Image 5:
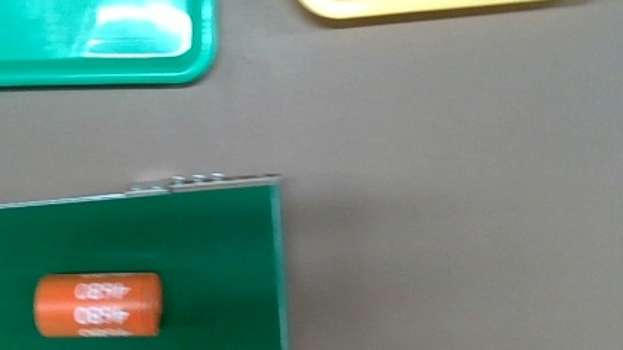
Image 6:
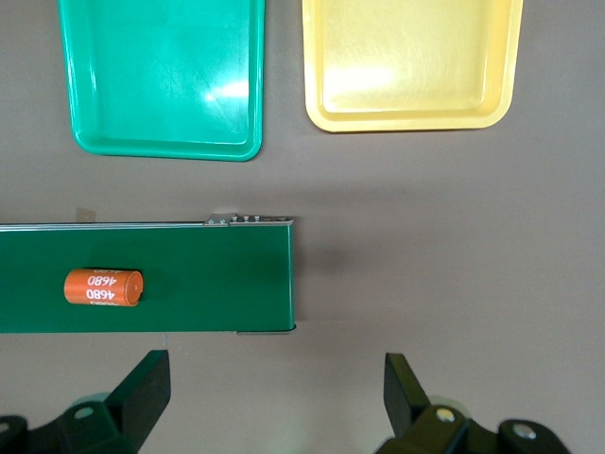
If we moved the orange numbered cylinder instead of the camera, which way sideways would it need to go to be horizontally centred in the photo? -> right
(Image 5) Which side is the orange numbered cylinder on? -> left
